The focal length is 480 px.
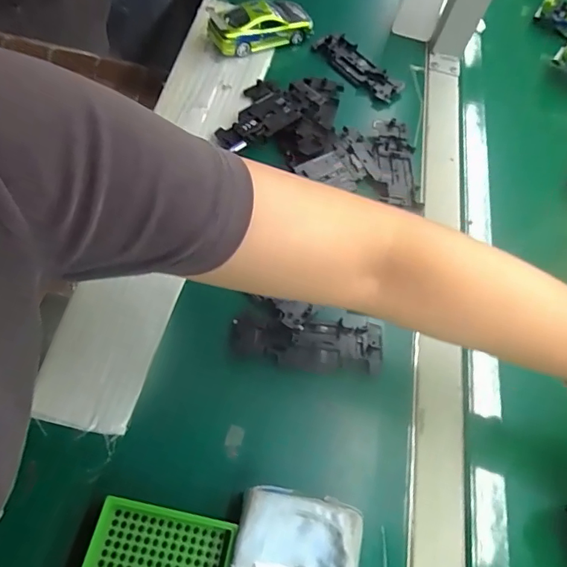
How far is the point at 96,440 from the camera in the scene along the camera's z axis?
35.3cm

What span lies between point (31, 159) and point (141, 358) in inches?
8.56

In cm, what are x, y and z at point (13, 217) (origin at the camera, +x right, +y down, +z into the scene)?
(-10.7, -2.6, 18.8)

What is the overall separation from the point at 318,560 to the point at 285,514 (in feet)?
0.115

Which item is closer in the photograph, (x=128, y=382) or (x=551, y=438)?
(x=128, y=382)

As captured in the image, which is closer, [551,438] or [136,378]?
[136,378]

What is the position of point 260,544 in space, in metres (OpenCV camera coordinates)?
(-0.015, 0.171, 0.312)

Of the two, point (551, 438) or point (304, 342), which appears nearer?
point (304, 342)

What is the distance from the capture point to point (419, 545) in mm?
352

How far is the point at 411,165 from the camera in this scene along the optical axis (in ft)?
1.731

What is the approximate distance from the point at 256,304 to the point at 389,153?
0.239 m

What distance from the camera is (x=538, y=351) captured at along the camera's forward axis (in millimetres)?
298

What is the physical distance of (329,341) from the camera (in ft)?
1.342

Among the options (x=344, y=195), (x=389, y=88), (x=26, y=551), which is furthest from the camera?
(x=389, y=88)

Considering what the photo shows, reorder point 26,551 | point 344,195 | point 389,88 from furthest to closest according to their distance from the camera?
point 389,88 → point 26,551 → point 344,195

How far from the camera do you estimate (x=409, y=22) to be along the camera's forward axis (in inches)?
25.15

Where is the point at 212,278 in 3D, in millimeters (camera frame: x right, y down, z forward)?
(-43, -3, 285)

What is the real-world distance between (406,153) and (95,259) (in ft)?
1.291

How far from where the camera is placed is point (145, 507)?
32.1cm

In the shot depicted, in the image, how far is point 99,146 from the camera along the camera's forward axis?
20.1 cm

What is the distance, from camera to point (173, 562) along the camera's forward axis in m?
0.314

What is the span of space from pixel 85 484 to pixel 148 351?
10.3cm

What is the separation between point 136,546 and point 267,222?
0.771 ft
